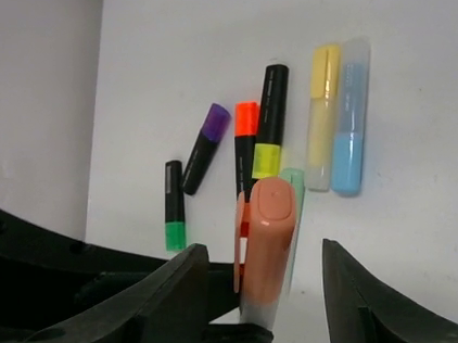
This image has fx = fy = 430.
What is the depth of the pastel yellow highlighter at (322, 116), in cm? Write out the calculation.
Physical size: about 11.8 cm
Edges: (318, 190), (327, 44)
Apparent size = sqrt((327 - 318)^2 + (190 - 44)^2) = 146 px
Distance from the camera = focal length * physical size / apparent size = 430 * 11.8 / 146 = 34.8 cm
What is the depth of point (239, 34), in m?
0.44
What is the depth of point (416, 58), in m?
0.30
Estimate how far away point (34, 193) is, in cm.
66.5
